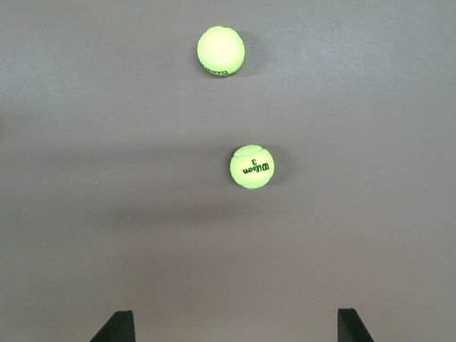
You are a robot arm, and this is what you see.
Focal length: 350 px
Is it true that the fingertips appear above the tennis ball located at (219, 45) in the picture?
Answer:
No.
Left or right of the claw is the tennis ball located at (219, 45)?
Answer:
Left.
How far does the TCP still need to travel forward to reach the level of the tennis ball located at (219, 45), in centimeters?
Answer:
Approximately 34.4 centimeters.
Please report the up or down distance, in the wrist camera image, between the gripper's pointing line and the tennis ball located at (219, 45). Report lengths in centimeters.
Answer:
22.2 centimeters up.
